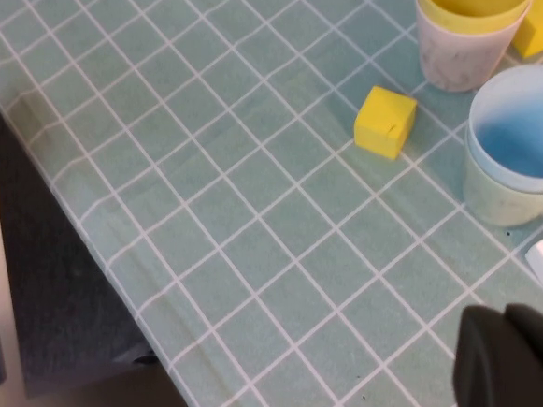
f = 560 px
Measuring how far the yellow cup is from the yellow cube at pixel (384, 121), with the tape's end hooked on the yellow cup, which way does the tape run across the photo: left or right?
left
If a visual-servo error is the yellow cup's pixel position minus the yellow cube at pixel (384, 121)'s, does the x part of that error point right or left?
right
Ranking the objects by how close they appear to the image's bottom edge, closest first, does the yellow cup rank above the yellow cube at pixel (384, 121)?
no
